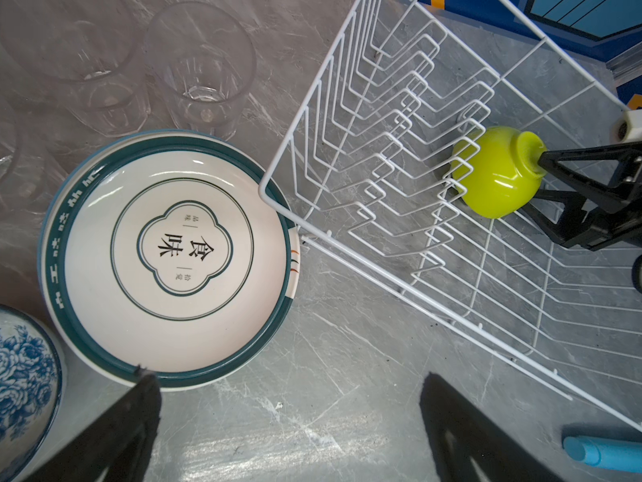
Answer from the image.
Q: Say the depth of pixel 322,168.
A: 32.8 cm.
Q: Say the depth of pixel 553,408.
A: 40.9 cm.
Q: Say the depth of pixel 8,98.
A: 21.6 cm.
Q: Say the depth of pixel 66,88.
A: 23.5 cm.
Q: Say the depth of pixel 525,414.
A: 38.8 cm.
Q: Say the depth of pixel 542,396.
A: 40.4 cm.
